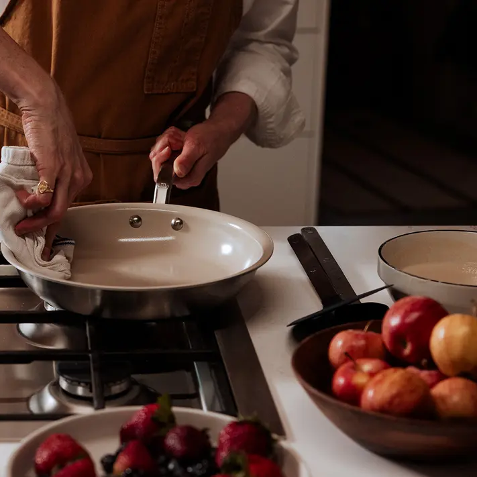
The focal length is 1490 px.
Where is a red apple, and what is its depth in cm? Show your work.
Pixel: (397, 394)
Opposite edges: (364, 390), (431, 399)
Size in pixels = √((431 - 364)² + (399 - 390)²) = 68 px
Actual size ≈ 5.7 cm
Distance = focal length × actual size / size in pixels = 1490 × 5.7 / 68 = 124.9 cm
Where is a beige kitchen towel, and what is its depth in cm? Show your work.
Pixel: (13, 213)
Opposite edges: (1, 149), (51, 277)
Size in pixels = √((51 - 1)² + (277 - 149)²) = 137 px
Actual size ≈ 14.8 cm
Distance = focal length × actual size / size in pixels = 1490 × 14.8 / 137 = 161.0 cm
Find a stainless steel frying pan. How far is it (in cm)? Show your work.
Pixel: (150, 259)
Opposite edges: (19, 272), (272, 246)
Size in pixels = √((272 - 19)² + (272 - 246)²) = 254 px
Actual size ≈ 29.2 cm
Distance = focal length × actual size / size in pixels = 1490 × 29.2 / 254 = 171.3 cm
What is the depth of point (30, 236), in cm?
163.2
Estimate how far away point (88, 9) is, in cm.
192.2
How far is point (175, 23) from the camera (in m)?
1.946
